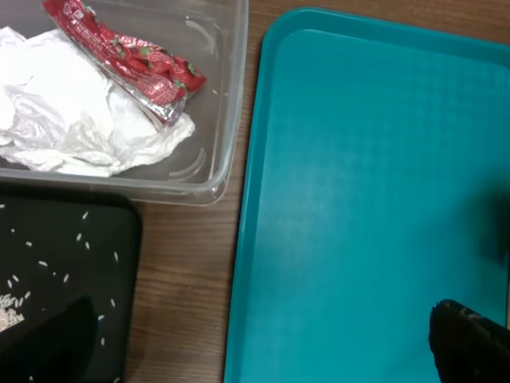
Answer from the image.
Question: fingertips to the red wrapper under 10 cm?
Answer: No

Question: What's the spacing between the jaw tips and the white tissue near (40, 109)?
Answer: 27.3 cm

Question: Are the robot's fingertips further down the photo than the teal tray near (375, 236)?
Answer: Yes

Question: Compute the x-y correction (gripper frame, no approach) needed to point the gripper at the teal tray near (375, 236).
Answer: Right 10.7 cm, down 11.7 cm

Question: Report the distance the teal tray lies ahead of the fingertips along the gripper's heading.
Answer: 21.3 cm

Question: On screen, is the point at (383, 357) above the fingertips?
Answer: No

